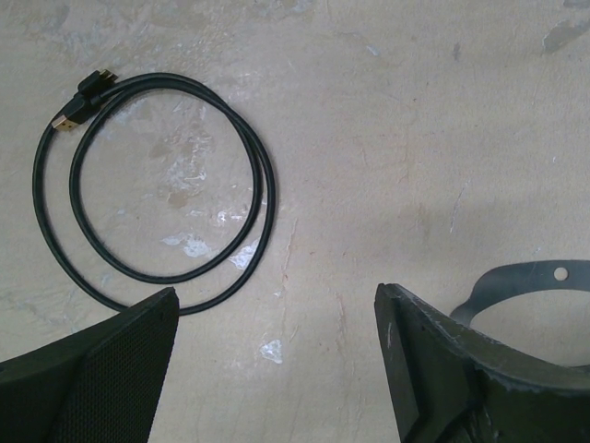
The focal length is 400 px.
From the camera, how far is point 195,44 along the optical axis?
0.896 ft

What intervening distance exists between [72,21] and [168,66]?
8.0 cm

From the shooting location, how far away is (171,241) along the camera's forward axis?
284mm

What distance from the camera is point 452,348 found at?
0.087 metres

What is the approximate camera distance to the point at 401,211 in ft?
0.856

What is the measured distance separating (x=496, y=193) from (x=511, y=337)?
96mm

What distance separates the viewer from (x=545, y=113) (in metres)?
0.244

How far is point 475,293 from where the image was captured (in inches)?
10.14

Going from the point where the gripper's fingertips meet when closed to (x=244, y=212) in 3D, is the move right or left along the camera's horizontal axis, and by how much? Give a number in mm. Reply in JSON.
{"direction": "left", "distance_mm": 30}

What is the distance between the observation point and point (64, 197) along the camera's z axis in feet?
0.965

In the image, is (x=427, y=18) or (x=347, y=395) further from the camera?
(x=347, y=395)

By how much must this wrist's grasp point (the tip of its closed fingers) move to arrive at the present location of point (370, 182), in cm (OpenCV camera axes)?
(5.5, -5.2, 11.4)

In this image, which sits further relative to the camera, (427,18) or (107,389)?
(427,18)

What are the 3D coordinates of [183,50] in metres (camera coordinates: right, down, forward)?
(-0.076, -0.118, 0.275)

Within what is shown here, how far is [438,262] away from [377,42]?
5.86 inches

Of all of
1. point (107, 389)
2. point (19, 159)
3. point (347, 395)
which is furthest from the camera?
point (19, 159)

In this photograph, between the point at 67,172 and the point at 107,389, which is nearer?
the point at 107,389

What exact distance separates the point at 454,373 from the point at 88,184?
28.6cm

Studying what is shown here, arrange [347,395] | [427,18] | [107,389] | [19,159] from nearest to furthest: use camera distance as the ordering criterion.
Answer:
[107,389] → [427,18] → [347,395] → [19,159]

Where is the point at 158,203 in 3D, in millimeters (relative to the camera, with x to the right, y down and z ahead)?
(-97, -13, 284)

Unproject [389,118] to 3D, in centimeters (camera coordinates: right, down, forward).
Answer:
(6.2, -6.7, 25.8)

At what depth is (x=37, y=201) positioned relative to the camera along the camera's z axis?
11.55 inches

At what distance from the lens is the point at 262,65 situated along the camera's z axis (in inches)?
10.54

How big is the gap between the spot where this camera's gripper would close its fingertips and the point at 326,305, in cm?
13.1

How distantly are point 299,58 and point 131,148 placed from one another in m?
0.133

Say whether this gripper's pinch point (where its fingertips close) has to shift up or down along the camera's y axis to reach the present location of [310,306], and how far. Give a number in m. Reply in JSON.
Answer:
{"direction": "down", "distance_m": 0.033}

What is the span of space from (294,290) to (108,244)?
14.1 cm
